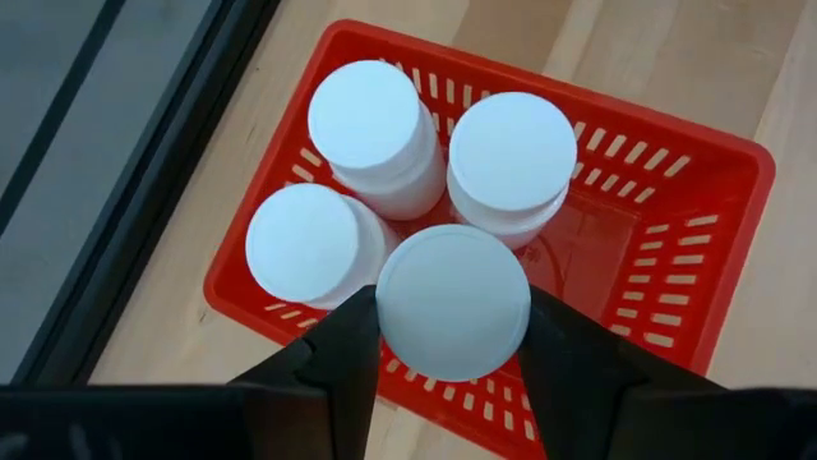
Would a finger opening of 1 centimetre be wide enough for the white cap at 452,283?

nope

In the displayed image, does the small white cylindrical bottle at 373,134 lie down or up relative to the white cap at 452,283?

up

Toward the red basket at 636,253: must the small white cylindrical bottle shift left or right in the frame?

right

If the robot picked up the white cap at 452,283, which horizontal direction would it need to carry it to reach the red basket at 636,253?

right

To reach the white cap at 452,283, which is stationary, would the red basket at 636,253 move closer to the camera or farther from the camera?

closer

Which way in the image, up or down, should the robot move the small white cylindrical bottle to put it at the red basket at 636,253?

down

